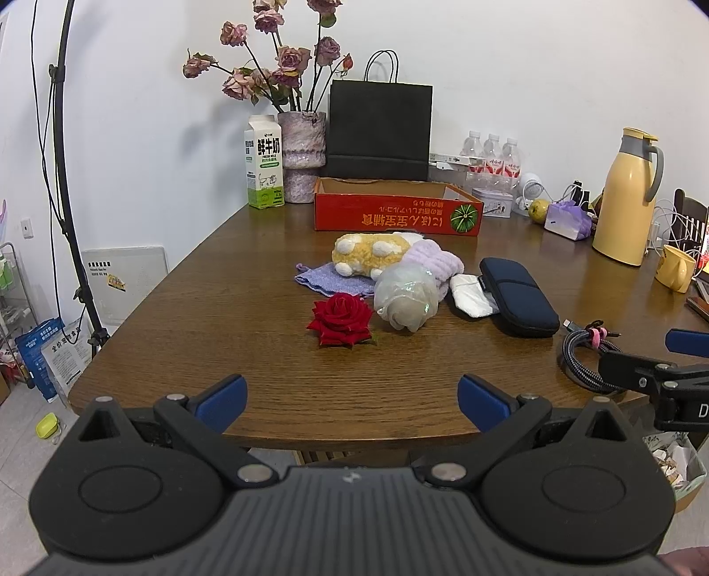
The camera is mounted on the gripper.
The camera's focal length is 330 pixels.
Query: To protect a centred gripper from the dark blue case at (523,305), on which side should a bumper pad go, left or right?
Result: right
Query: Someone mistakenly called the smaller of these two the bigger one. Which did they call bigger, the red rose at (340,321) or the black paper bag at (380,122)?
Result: the red rose
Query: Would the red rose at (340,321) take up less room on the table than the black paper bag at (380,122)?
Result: yes
